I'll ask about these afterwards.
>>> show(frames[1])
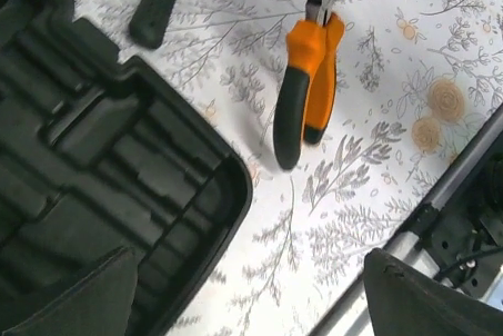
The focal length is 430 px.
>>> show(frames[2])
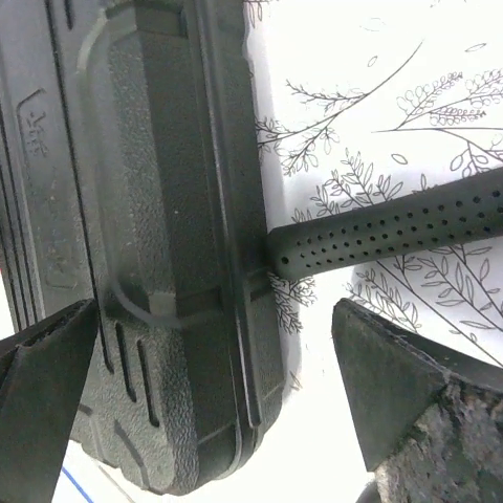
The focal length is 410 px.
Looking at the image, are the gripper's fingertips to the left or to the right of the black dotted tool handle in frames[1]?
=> right
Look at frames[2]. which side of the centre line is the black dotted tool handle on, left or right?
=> right
